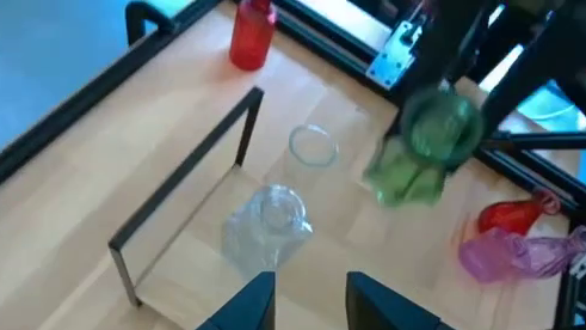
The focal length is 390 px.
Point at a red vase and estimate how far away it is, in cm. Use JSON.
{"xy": [251, 34], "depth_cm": 56.8}
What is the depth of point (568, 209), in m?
0.647
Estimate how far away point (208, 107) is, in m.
0.566
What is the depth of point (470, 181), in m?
0.632
